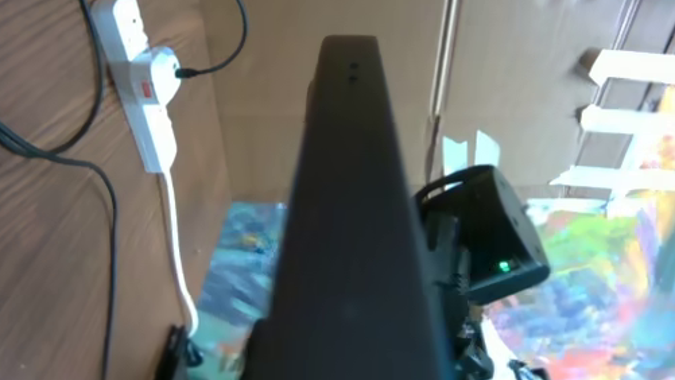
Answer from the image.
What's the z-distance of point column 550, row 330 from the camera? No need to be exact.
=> About 129 cm from the camera.
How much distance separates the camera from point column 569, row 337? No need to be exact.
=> Around 130 cm.
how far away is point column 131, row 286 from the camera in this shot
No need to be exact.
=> 49 cm or so.
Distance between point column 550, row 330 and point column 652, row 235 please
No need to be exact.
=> Just about 39 cm.
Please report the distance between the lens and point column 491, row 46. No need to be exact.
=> 81 cm.
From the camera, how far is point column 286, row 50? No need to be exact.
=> Around 81 cm.
